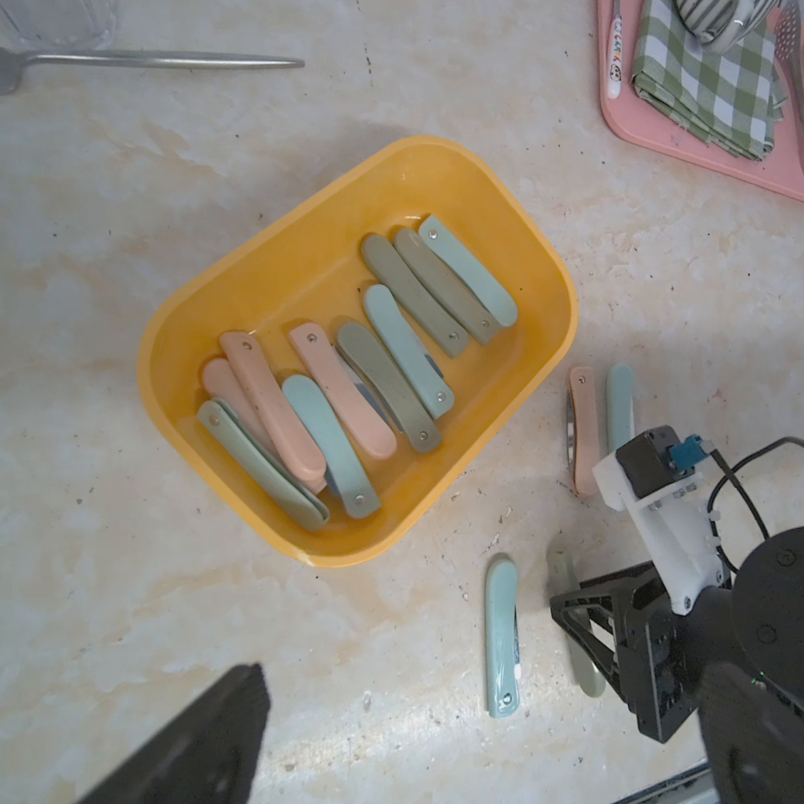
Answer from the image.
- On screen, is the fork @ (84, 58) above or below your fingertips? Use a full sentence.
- In the photo, the fork @ (84, 58) is above the fingertips.
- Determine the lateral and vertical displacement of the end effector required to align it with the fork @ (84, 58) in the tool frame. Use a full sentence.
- To aim the arm at the fork @ (84, 58), jog it 236 mm left and 144 mm up.
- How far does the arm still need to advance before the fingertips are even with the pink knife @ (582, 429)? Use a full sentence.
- For the fingertips to be even with the pink knife @ (582, 429), the arm must advance 257 mm.
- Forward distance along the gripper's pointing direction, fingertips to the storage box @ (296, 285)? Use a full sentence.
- Along the gripper's pointing direction, the storage box @ (296, 285) lies ahead of the fingertips by 243 mm.
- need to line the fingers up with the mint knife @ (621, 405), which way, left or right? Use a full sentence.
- The mint knife @ (621, 405) lies to the gripper's right.
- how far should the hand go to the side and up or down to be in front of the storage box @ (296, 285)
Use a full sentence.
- The horizontal and vertical correction to target the storage box @ (296, 285) is 111 mm left and 22 mm up.
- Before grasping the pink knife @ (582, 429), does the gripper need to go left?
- No
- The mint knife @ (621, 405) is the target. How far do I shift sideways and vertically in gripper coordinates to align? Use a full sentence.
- The alignment correction needed for the mint knife @ (621, 405) in the end effector's frame is 131 mm right and 79 mm down.
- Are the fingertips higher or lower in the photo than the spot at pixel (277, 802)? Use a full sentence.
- The fingertips are higher in the photo.
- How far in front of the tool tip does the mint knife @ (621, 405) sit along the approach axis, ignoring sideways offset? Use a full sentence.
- Along where the gripper points, the separation between its tips and the mint knife @ (621, 405) is 279 mm.
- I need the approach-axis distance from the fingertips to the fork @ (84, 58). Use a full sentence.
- The forward distance from the fingertips along the approach axis to the fork @ (84, 58) is 284 mm.
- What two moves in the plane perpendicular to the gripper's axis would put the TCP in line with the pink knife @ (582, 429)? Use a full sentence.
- The alignment correction needed for the pink knife @ (582, 429) in gripper coordinates is 94 mm right and 88 mm down.
